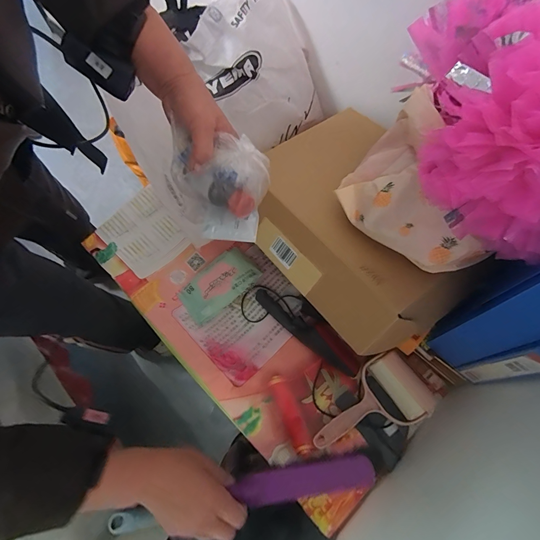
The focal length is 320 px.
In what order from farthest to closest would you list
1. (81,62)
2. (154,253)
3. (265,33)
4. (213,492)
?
(154,253)
(265,33)
(213,492)
(81,62)

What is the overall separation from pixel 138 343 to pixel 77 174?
2.474 feet

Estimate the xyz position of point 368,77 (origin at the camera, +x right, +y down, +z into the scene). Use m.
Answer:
(0.179, -0.349, 0.581)

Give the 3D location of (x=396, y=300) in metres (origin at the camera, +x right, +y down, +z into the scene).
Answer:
(0.161, 0.038, 0.408)

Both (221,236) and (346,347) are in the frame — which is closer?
(221,236)

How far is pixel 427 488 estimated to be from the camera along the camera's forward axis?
85.1 centimetres

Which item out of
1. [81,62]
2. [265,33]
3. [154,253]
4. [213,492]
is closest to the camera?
[81,62]

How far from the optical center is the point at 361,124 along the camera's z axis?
590mm

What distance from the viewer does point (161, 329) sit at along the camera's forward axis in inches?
24.42

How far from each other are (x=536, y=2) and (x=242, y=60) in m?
0.37

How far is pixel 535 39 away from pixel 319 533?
662 millimetres

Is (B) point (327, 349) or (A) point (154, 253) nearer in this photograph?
(B) point (327, 349)

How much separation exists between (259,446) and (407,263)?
0.40 metres

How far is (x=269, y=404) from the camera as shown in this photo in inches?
23.28

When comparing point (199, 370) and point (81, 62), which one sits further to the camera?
point (199, 370)

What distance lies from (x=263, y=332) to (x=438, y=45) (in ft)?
1.70

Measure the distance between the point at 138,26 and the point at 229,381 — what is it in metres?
0.53

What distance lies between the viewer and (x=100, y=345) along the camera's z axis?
2.516ft

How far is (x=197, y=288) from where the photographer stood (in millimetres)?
653

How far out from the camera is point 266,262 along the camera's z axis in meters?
0.70

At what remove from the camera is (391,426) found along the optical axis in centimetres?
55.0

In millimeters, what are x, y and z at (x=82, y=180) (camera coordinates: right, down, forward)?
(-735, -352, 1259)

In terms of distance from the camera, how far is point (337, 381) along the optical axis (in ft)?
1.97
